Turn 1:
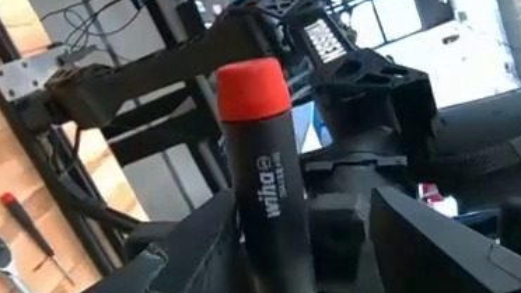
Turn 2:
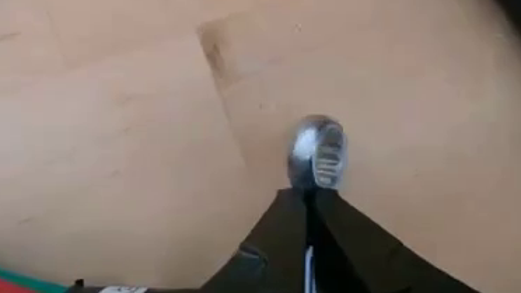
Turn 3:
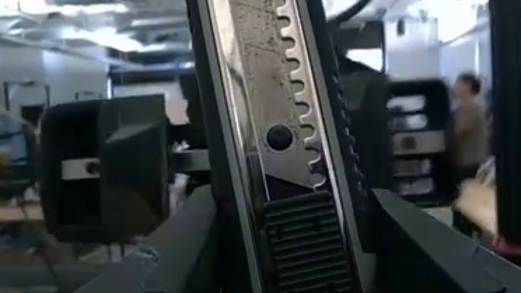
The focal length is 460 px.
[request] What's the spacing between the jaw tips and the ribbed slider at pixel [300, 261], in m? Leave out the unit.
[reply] 0.019
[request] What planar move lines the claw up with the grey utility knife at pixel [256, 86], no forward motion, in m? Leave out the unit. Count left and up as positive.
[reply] (+0.011, +0.032)
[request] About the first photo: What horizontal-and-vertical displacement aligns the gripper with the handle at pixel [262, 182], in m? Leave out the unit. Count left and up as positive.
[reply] (+0.010, +0.012)
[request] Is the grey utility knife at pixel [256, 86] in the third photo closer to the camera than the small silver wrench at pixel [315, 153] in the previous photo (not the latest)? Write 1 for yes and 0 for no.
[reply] 1
